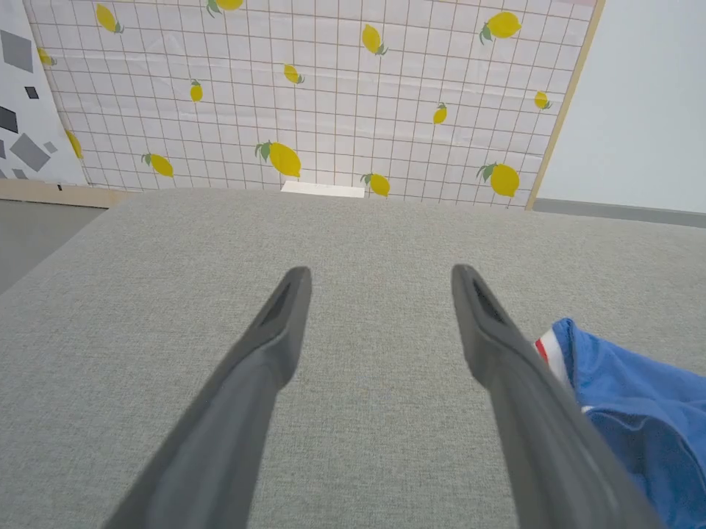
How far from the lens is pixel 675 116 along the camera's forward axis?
0.871 m

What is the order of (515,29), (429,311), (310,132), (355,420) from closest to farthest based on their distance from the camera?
(355,420), (429,311), (515,29), (310,132)

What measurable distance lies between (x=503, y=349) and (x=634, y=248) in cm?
39.7

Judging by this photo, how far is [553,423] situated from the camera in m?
0.062

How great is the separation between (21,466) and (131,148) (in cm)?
86.4

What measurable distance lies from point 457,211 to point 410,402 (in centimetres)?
26.3

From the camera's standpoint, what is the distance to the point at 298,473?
0.627 feet

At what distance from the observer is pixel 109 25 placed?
711 millimetres

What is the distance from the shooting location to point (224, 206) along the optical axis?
410mm

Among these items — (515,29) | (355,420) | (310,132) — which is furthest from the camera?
(310,132)

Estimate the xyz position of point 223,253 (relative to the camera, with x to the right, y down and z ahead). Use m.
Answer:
(-0.117, -0.010, 0.331)

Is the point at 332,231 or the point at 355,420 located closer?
the point at 355,420

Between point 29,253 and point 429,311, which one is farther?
point 29,253

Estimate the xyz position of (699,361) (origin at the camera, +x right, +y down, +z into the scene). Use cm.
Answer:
(25.3, 7.1, 24.9)

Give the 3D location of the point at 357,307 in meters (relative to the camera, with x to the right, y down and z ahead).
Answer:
(0.004, 0.033, 0.280)

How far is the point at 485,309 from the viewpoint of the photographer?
9.1 cm

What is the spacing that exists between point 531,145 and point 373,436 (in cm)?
80.6

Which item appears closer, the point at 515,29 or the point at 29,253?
the point at 515,29

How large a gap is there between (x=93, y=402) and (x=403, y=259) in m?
0.246

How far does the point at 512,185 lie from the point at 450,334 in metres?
0.722

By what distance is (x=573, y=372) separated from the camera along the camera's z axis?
22.0cm

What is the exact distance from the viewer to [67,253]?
1.127ft

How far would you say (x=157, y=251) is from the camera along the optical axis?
1.106ft
